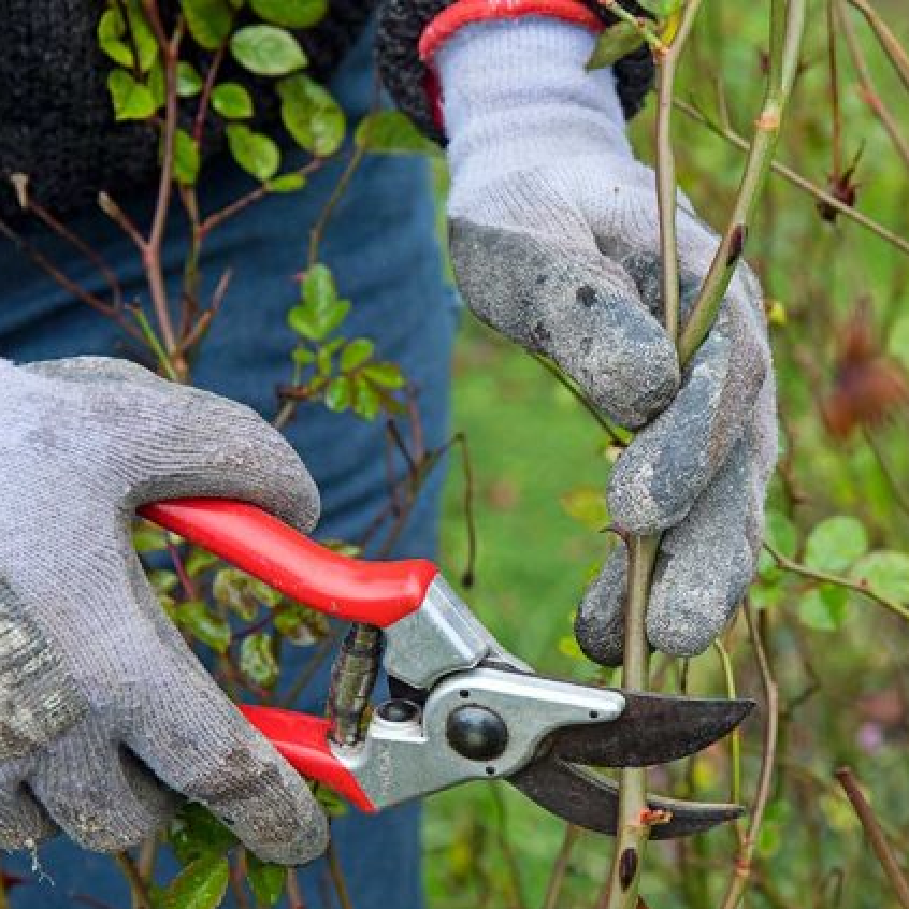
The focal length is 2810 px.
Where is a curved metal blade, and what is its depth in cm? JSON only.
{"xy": [602, 800], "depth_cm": 82.7}
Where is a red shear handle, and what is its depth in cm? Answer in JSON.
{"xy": [299, 561], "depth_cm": 80.7}
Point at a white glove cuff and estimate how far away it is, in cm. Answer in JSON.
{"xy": [523, 104], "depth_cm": 87.4}
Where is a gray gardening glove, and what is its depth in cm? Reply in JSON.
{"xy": [602, 316], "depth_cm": 77.1}
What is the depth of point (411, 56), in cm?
91.5
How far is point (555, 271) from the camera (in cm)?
78.7
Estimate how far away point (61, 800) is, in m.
0.80
